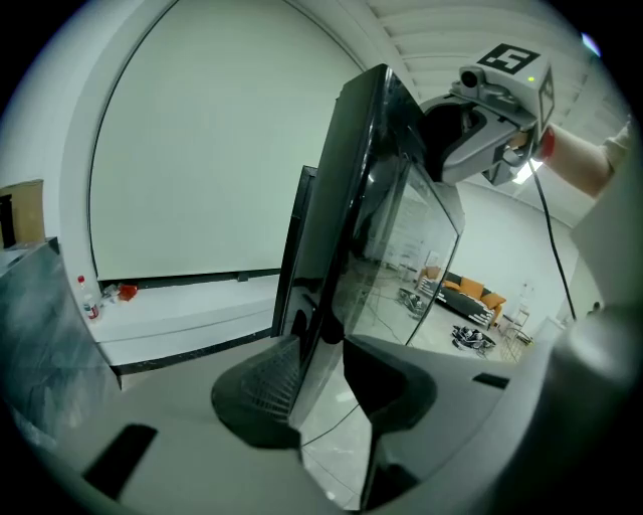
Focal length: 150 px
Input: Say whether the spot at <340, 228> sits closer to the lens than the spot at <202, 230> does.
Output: yes
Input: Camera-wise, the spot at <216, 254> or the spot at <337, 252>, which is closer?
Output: the spot at <337, 252>
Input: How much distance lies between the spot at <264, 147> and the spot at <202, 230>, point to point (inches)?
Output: 23.3 in
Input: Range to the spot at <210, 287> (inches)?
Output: 33.5 in
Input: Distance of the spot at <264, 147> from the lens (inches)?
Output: 29.2 in
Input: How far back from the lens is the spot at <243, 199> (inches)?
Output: 31.1 in
